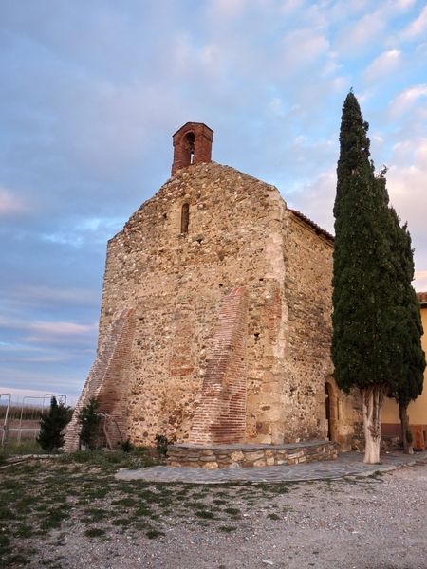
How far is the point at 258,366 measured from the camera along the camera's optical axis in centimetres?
1215

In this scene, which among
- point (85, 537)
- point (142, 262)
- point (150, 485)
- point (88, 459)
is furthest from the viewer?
point (142, 262)

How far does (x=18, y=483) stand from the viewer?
8.28m

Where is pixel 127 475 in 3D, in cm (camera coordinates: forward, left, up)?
(879, 170, -379)

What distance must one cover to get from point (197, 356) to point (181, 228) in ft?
15.4

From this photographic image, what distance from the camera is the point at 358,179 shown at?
498 inches

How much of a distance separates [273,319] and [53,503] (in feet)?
24.1

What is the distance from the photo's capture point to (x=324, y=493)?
7.49 m

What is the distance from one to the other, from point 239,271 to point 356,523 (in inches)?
330

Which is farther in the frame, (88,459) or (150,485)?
(88,459)

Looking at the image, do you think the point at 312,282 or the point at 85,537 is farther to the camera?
the point at 312,282

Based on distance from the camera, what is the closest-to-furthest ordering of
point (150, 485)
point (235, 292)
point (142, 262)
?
point (150, 485) → point (235, 292) → point (142, 262)

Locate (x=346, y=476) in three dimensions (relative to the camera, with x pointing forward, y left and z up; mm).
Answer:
(9180, -2759, -3977)

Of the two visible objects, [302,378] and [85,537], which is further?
[302,378]

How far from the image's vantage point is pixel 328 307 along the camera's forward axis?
1502 cm

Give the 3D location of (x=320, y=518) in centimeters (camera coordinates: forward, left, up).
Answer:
(602, -145, -317)

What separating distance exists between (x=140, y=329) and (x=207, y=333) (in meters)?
2.83

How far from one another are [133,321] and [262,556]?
1125 cm

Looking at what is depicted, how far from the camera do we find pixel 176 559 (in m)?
4.54

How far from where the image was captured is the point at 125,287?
1617 centimetres

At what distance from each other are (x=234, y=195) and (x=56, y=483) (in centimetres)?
957

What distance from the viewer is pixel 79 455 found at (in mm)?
11109

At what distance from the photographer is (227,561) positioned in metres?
4.51
